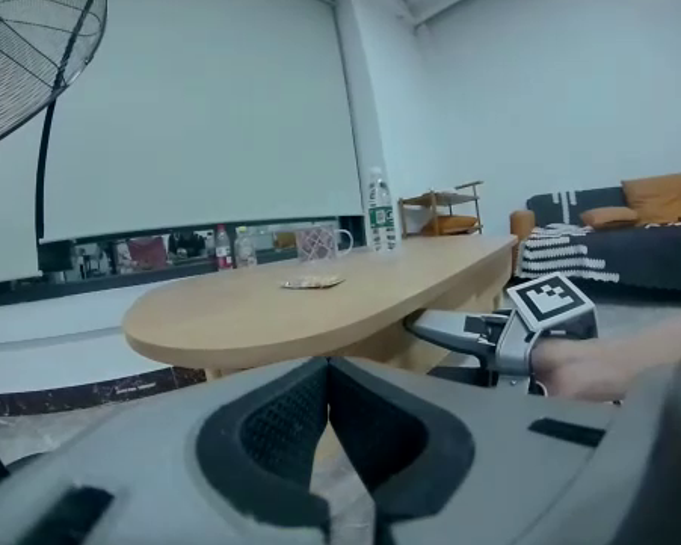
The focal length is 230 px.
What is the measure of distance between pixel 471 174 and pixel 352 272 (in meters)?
2.124

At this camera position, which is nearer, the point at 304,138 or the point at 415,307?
the point at 415,307

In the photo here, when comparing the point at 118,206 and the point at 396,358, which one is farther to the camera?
the point at 118,206

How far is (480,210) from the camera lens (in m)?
1.887

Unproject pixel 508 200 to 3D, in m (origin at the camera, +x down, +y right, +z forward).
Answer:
(-0.598, 1.473, 1.691)

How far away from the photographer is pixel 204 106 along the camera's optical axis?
0.831 metres

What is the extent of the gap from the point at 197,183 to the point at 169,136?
260 mm

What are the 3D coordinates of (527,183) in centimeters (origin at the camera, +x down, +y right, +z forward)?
(-70.6, 158.9, 153.8)

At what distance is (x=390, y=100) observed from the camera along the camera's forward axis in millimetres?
1373

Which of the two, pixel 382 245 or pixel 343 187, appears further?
pixel 343 187

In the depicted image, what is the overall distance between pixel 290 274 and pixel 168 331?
0.848 ft

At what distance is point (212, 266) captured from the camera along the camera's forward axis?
1.074 metres

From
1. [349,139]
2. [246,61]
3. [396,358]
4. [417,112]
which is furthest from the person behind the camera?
[417,112]

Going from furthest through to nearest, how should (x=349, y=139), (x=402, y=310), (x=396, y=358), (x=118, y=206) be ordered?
(x=349, y=139) > (x=118, y=206) > (x=396, y=358) > (x=402, y=310)

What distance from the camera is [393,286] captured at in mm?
245

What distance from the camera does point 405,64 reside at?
151.7 cm

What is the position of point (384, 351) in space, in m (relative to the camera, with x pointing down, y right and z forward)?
(0.080, 0.044, 0.226)

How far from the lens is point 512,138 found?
1.510m

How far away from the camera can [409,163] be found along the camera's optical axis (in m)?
1.519

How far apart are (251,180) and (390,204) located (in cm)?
78.7

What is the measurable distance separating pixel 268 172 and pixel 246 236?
0.403 m

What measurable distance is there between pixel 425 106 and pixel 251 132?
5.235 ft

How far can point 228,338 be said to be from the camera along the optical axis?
5.67 inches
